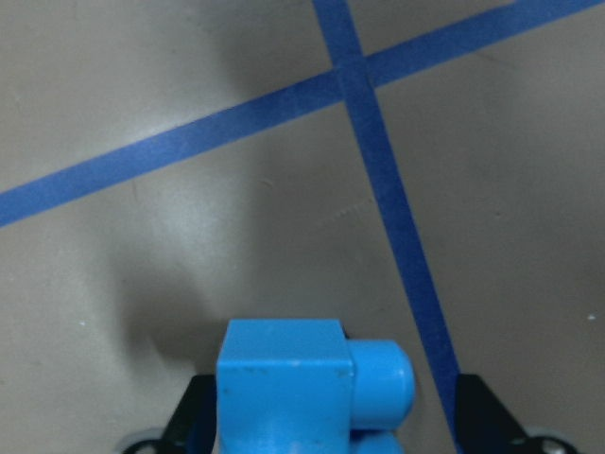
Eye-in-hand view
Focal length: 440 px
camera depth of the spot at 218,153: 14 cm.
the spot at 40,266 camera range: 14 cm.
the spot at 351,92 distance from lens: 14 cm.
camera range to the spot at 456,258: 15 cm.
distance camera to the spot at 588,30: 14 cm.
the spot at 390,137 distance from lens: 14 cm.
spatial distance the spot at 351,92 to the spot at 40,266: 12 cm.
the spot at 218,153 / the spot at 390,137 distance: 6 cm.
